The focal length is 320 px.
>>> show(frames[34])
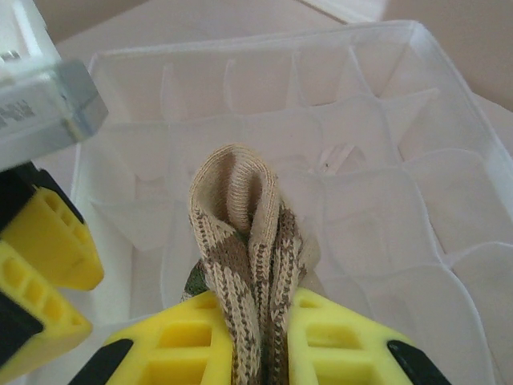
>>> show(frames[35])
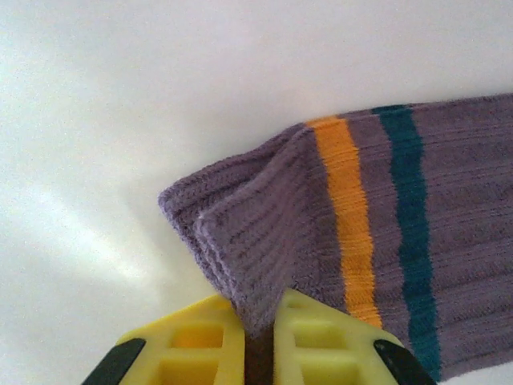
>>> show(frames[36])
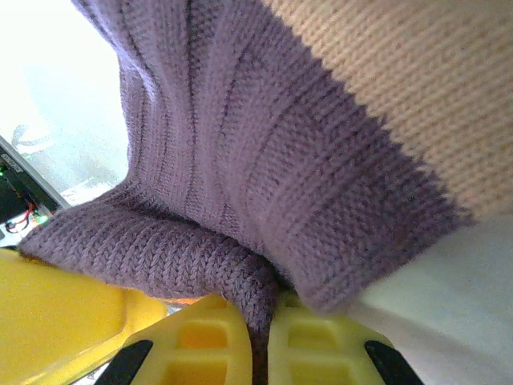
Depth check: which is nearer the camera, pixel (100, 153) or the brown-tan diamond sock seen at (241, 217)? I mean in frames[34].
brown-tan diamond sock seen at (241, 217)
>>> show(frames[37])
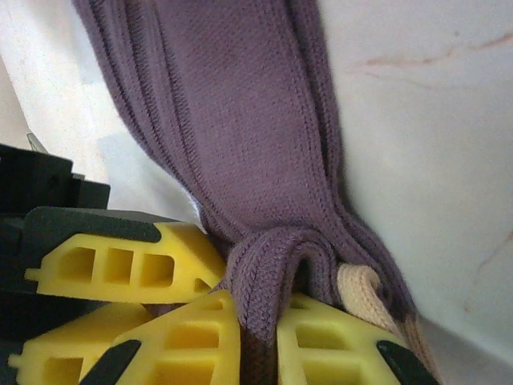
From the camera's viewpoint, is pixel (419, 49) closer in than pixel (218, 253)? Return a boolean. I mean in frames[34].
false
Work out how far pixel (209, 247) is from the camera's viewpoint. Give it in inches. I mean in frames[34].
3.1
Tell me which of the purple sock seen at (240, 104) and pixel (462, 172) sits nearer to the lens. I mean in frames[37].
pixel (462, 172)
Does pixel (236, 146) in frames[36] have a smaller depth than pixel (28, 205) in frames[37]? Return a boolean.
true
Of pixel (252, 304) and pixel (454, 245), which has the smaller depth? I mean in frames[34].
pixel (252, 304)
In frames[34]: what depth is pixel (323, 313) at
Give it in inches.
2.9
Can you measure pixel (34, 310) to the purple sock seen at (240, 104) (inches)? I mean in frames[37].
4.1
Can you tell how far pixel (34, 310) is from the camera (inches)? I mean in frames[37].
4.4
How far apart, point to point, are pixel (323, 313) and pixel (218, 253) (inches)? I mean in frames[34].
1.1
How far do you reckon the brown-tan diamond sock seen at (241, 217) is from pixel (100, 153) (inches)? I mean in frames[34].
9.3
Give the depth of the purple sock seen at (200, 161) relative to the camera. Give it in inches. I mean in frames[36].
3.0
